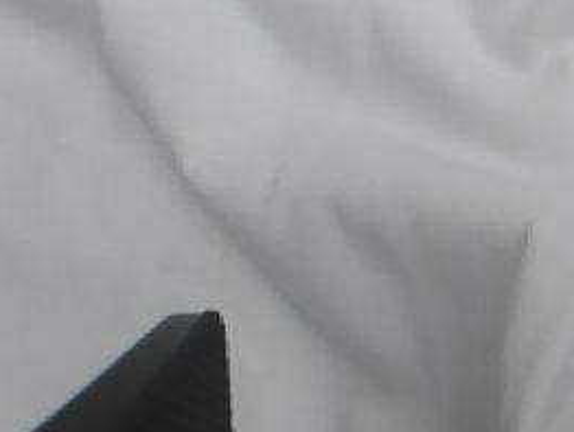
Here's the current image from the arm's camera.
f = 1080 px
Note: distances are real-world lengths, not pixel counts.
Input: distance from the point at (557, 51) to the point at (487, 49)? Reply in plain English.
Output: Roughly 17mm in a straight line.
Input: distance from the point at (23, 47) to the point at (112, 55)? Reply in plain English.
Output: Roughly 28mm in a straight line.
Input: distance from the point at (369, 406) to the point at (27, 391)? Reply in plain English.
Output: Roughly 95mm in a straight line.
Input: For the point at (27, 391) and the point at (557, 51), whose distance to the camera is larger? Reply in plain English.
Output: That's the point at (27, 391).
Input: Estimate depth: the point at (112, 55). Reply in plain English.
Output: I'd say 298mm.
